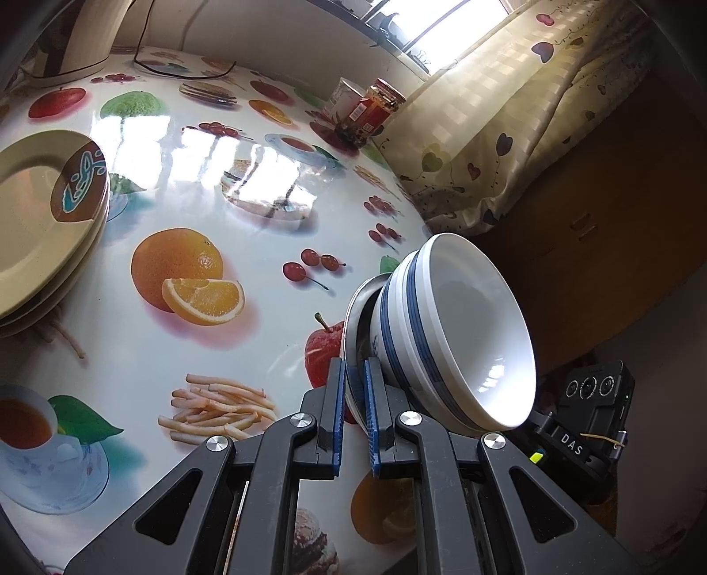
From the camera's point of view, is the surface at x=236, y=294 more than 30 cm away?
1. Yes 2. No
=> 2
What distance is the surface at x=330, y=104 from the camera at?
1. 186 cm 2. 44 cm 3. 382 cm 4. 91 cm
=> 2
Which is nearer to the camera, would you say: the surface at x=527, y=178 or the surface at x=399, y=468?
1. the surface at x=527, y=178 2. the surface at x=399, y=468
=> 2
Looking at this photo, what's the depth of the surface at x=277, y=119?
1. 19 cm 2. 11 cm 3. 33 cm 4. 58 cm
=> 3
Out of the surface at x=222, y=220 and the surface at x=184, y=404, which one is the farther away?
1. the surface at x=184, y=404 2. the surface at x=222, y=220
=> 2
